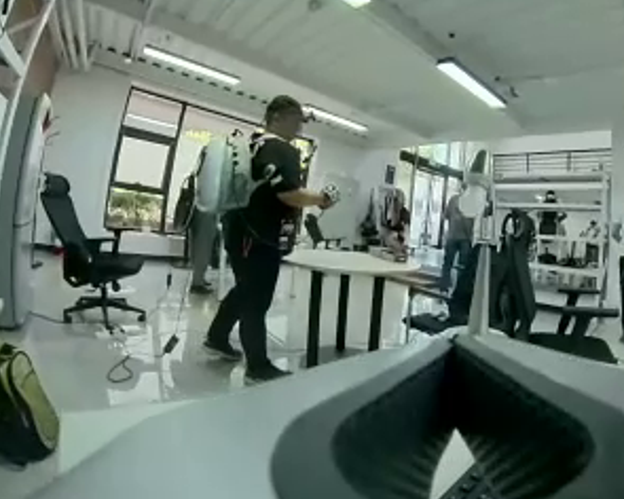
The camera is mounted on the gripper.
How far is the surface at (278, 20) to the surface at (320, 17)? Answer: ~49 cm
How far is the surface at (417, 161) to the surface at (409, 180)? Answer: ~34 cm
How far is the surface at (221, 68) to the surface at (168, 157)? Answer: ~174 cm
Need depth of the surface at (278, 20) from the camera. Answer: It's about 297 cm away.
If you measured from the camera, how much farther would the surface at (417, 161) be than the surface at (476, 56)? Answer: Depth difference is 199 cm.
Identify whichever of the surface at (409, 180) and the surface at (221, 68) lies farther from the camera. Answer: The farther one is the surface at (409, 180).
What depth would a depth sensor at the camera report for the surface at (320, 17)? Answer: Estimated at 277 cm.
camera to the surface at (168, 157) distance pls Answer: I'd estimate 512 cm.
